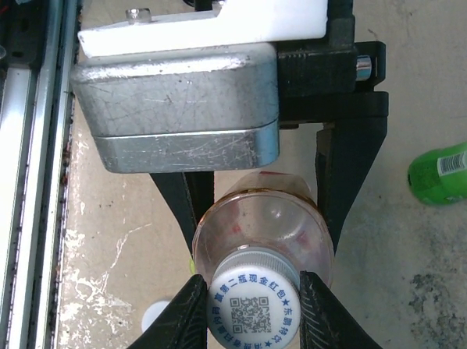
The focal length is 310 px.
If the hand keeps moving straight where it points, how far until the fingertips are level with the green bottle in millimeters?
=> 228
Compared with the jaws, is the green bottle on the left or the right?
=> right
my fingertips and the white cap at pixel (254,304): how far apart in millimeters?
=> 10
